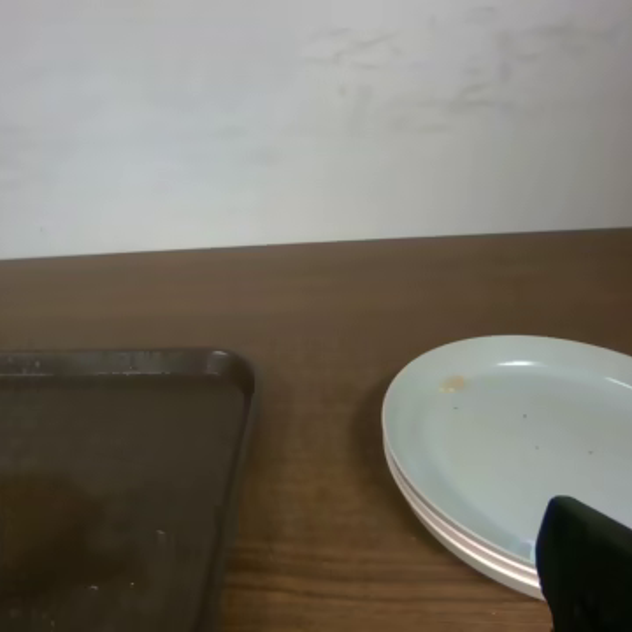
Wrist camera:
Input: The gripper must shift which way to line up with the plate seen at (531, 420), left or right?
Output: Should be right.
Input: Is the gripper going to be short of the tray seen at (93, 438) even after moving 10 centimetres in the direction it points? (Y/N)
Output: Y.
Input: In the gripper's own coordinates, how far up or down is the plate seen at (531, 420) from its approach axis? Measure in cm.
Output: Go 12.8 centimetres down.
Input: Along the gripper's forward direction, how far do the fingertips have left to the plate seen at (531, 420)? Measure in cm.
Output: Looks like 21.1 centimetres.
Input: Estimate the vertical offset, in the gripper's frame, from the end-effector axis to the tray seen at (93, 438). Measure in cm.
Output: Go 16.0 centimetres down.
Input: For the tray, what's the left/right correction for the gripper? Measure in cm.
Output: 11.2 centimetres to the left or so.
